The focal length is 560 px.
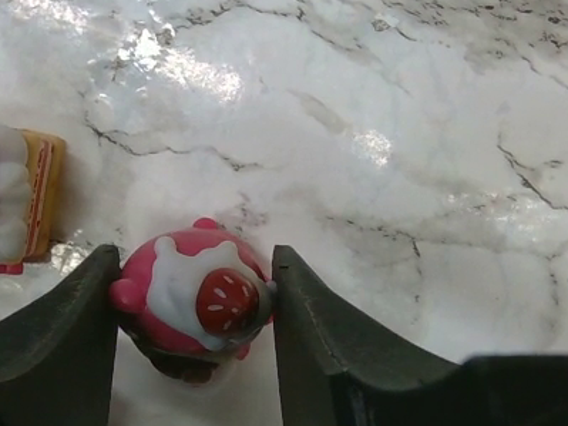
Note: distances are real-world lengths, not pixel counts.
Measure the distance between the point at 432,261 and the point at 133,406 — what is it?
10.3cm

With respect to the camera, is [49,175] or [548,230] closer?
[49,175]

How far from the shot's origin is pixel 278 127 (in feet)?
0.560

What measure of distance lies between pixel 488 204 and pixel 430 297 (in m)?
0.033

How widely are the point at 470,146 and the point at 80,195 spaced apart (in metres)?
0.120

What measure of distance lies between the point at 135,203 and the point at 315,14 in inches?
3.13

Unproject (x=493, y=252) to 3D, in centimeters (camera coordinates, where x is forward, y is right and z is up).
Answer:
(17.7, 6.3, -1.2)

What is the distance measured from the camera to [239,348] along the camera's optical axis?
0.123 m

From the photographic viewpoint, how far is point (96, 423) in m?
0.112

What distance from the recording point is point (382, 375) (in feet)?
0.230

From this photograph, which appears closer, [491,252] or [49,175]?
[49,175]

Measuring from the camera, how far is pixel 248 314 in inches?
4.48

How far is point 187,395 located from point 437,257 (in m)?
0.088

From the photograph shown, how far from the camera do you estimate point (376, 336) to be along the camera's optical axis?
0.090m

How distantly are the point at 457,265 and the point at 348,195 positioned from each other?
0.129 ft

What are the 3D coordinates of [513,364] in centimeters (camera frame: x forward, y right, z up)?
(3.7, 1.4, -0.9)

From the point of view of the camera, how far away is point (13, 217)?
0.457 feet

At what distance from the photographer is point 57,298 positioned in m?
0.103

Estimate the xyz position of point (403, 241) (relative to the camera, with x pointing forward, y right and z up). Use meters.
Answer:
(0.175, 0.036, -0.008)

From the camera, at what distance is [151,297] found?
0.117 metres
